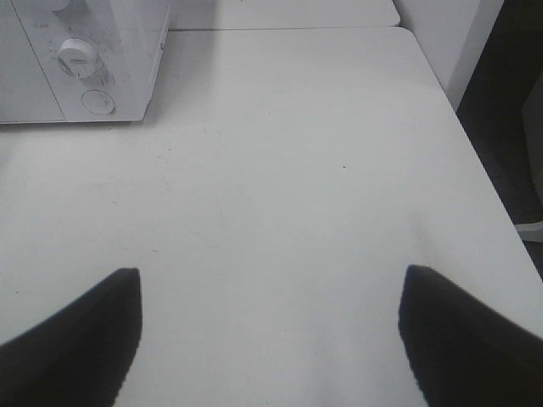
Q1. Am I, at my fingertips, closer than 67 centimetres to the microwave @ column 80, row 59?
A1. yes

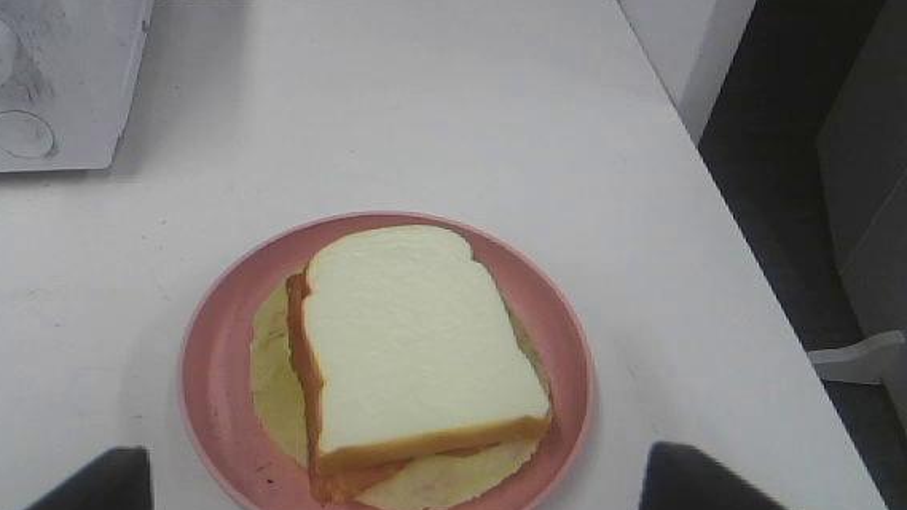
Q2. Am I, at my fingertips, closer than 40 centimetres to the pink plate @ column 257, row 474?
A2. yes

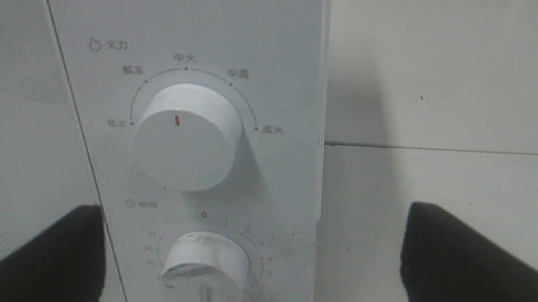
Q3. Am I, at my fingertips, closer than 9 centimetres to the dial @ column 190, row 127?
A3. yes

